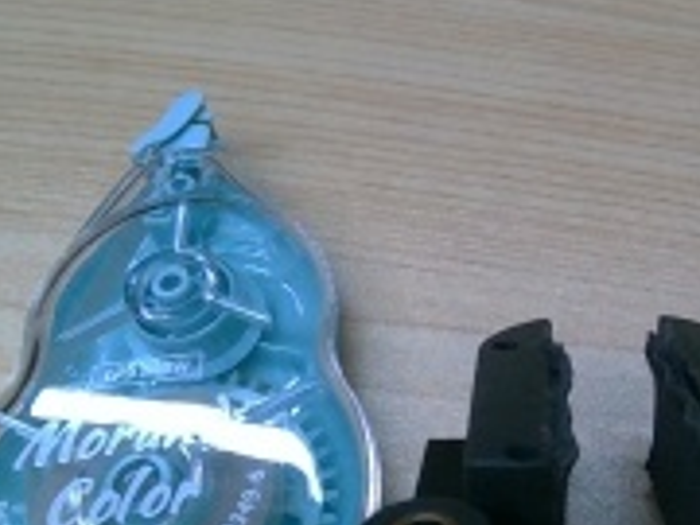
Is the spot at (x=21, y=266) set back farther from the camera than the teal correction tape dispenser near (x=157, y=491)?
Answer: yes
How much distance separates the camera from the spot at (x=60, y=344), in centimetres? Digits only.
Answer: 12.5
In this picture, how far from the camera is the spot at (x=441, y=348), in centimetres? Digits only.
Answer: 12.6
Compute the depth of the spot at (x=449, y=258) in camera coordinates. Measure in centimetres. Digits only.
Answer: 13.5
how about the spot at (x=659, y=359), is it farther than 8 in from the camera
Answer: no
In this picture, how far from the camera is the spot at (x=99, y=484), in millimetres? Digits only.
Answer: 104
